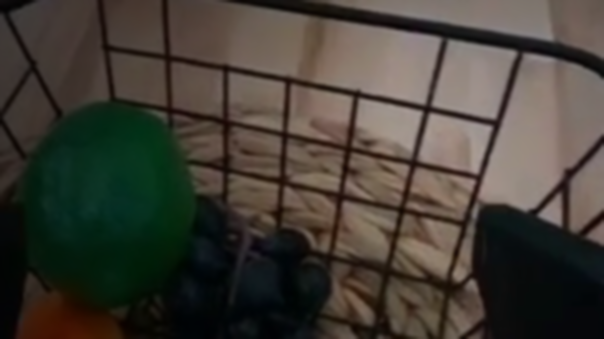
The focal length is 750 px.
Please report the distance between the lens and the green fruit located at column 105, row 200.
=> Close to 10.2 inches.
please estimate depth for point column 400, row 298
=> Depth: 13.5 inches.
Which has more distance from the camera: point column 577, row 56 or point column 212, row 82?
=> Point column 212, row 82 is the farther one.
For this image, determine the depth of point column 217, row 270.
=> Estimated at 11.6 inches.
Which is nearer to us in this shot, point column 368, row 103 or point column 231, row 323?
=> The closer one is point column 231, row 323.
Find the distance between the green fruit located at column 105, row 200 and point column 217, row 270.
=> About 2.2 inches apart.
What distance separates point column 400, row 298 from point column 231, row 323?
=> About 3.5 inches, straight-line.
